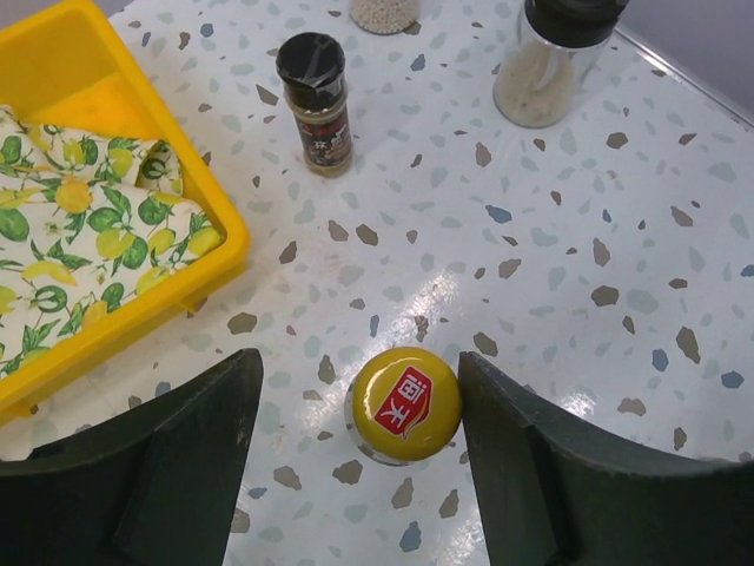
Q1. After going 6 in forward, am I still short of the yellow tray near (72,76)? (Y/N)
A1. Y

Q2. Measure the sideways offset of the yellow tray from the jaws. No need to be exact.
A2. 10 in left

